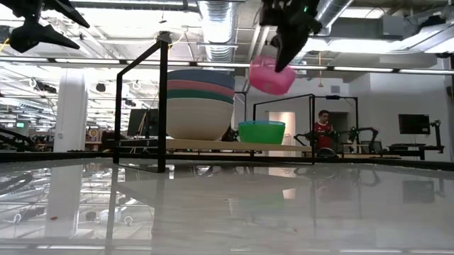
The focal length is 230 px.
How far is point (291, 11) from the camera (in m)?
0.477
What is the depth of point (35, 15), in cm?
44.2
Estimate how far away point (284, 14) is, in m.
0.479
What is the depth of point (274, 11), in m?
0.463
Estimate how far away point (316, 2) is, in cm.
48.4
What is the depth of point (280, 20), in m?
0.491
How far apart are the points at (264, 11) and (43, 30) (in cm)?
44.4
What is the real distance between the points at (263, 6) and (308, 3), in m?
0.093
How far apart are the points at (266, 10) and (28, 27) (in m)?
0.463
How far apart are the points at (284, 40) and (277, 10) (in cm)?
5.9
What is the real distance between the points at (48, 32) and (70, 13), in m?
0.072
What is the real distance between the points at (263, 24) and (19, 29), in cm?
49.1
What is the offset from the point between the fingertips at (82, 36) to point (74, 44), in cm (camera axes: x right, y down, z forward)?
-2.1, 1.4, 0.6
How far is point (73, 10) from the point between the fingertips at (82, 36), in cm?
4.9
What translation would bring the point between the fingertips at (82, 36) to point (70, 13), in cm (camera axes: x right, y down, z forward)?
0.4, -2.6, -4.2
